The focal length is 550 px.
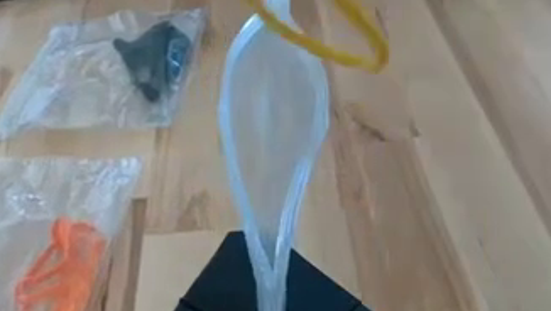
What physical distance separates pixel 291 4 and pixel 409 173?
226 mm

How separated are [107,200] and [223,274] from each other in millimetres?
278

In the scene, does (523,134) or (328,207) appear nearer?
(328,207)

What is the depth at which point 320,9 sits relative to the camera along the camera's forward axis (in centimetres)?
48.9

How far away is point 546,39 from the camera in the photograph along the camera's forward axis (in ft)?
1.401

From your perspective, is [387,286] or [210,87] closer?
[387,286]

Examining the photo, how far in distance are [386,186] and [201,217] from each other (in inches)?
4.40

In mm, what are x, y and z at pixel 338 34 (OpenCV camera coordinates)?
(50, -98, 458)

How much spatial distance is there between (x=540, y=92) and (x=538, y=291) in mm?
157

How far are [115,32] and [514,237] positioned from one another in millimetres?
354

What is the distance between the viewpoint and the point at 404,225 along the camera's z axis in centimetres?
31.6

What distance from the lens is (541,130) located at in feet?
1.181

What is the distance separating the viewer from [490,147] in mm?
353

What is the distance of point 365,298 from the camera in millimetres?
285

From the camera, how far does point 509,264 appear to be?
294 mm

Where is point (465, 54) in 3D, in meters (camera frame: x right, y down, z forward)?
(0.137, -0.073, 0.423)

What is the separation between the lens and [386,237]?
31.1cm

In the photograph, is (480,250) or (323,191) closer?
(480,250)

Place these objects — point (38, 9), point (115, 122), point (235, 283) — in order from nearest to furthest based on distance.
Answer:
point (235, 283)
point (115, 122)
point (38, 9)

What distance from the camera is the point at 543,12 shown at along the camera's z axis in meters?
0.452

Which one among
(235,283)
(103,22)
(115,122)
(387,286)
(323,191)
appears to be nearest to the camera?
(235,283)

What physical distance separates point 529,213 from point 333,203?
104 millimetres

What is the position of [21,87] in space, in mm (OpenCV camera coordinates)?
(-216, -59, 443)
